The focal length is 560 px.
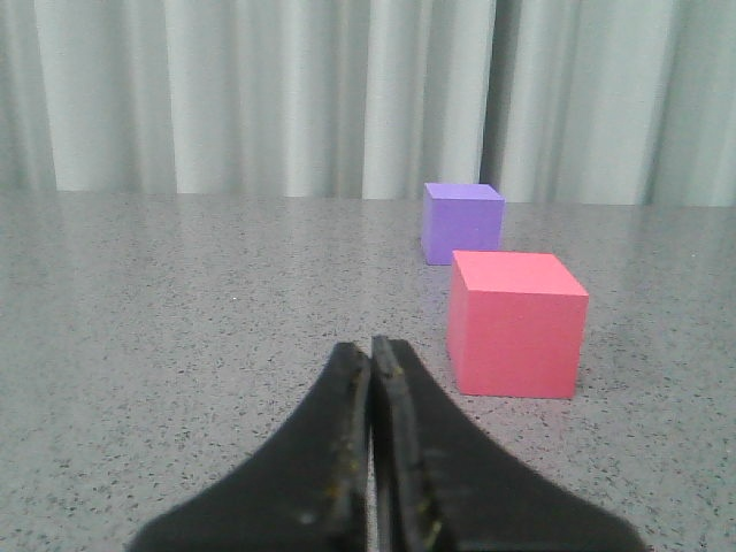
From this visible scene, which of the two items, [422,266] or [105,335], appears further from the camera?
[422,266]

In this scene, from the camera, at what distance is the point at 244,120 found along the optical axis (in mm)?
704

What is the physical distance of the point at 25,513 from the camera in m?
0.216

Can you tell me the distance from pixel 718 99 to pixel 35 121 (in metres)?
0.836

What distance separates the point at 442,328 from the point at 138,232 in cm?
33.2

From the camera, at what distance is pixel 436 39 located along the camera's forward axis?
673 mm

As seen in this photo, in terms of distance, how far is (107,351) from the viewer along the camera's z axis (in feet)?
1.096

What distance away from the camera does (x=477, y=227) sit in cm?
47.9

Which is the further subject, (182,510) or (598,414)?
(598,414)

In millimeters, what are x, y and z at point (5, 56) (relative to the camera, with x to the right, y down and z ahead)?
(-430, -229, 671)

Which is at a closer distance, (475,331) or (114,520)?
(114,520)

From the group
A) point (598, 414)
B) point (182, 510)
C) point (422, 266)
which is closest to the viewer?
point (182, 510)

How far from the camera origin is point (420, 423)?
83mm

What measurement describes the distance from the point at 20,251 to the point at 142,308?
18.3 centimetres

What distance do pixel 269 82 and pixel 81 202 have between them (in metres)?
0.259

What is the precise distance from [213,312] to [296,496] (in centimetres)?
33.8

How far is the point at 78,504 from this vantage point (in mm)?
221

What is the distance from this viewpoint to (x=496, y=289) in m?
0.284

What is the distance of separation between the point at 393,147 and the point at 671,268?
33.9 centimetres

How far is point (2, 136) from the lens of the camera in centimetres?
70.0

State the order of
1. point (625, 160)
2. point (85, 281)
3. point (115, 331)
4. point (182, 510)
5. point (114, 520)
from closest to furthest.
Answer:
point (182, 510), point (114, 520), point (115, 331), point (85, 281), point (625, 160)

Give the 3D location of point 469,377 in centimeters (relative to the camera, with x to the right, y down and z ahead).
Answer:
(5.3, 6.7, 29.8)

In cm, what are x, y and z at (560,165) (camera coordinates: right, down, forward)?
(25.1, -11.2, 74.1)
